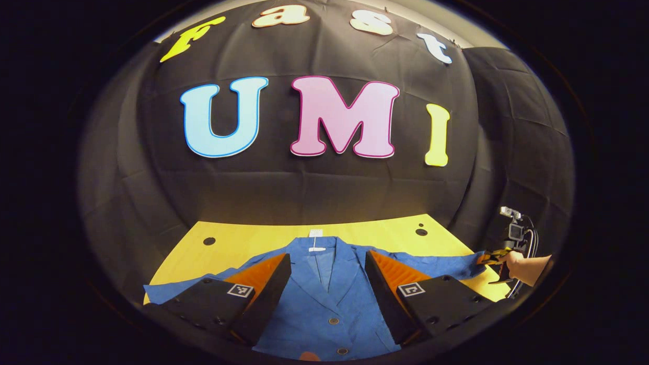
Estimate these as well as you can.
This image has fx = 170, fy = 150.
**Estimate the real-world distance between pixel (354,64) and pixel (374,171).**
roughly 0.462 m

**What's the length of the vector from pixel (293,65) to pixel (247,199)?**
They're about 0.567 m apart.

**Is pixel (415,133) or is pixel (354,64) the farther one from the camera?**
Pixel (415,133) is further away.

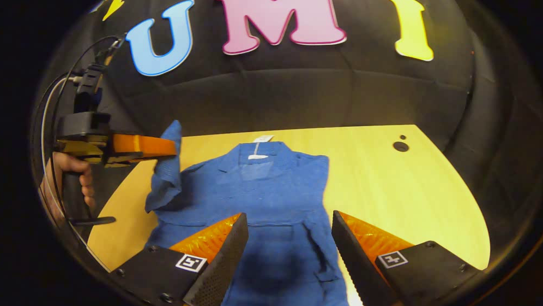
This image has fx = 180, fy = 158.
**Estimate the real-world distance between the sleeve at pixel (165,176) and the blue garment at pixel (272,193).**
roughly 0.220 m

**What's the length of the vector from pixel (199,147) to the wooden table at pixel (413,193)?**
They're about 0.709 m apart.

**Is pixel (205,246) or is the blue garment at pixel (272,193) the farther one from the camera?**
The blue garment at pixel (272,193) is further away.

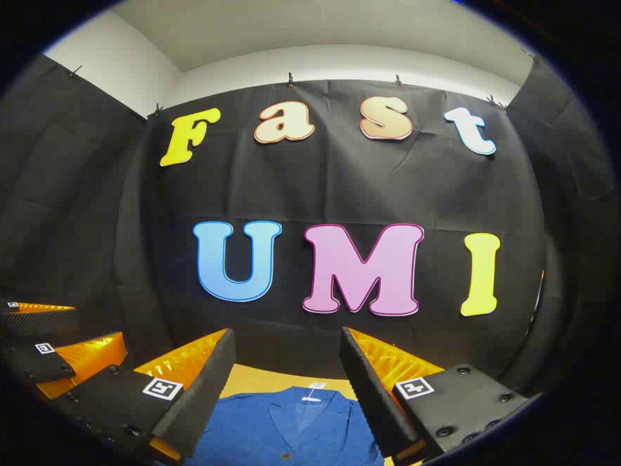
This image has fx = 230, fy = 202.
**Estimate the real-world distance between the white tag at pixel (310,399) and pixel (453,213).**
roughly 0.791 m

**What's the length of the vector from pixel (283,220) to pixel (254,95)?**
They're about 0.751 m apart.

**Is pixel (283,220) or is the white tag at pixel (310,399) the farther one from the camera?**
Pixel (283,220) is further away.

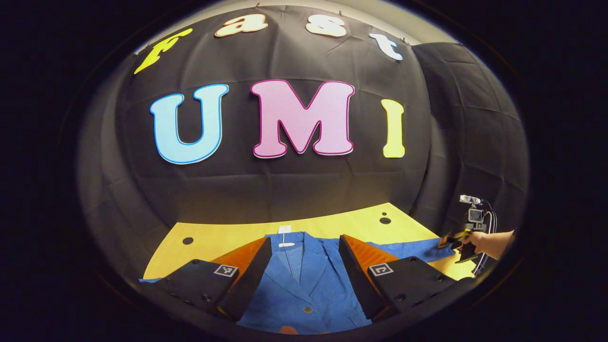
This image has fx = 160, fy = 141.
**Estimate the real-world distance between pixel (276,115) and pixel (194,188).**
roughly 0.438 m

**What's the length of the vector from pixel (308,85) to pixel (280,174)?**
They're about 0.383 m apart.

